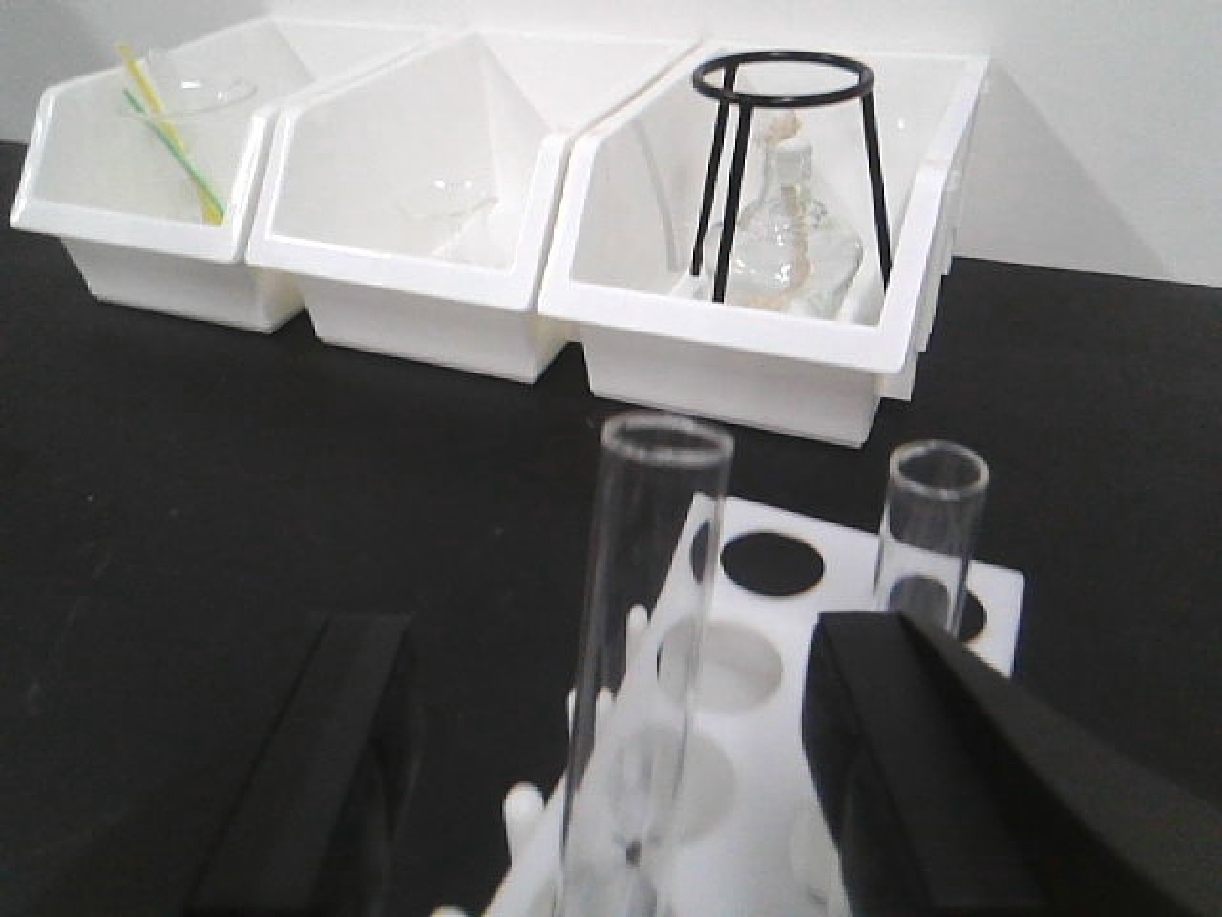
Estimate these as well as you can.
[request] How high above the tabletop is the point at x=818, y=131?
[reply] 94 millimetres
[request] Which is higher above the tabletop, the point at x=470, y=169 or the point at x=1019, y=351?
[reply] The point at x=470, y=169
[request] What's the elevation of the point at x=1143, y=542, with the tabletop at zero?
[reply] 0 millimetres
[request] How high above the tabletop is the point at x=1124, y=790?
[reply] 176 millimetres
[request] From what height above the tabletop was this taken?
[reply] 244 millimetres
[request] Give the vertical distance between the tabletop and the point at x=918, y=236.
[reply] 94 millimetres
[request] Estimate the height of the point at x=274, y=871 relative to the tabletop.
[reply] 176 millimetres
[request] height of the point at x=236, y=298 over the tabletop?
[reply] 23 millimetres
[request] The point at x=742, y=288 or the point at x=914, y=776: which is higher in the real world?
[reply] The point at x=914, y=776
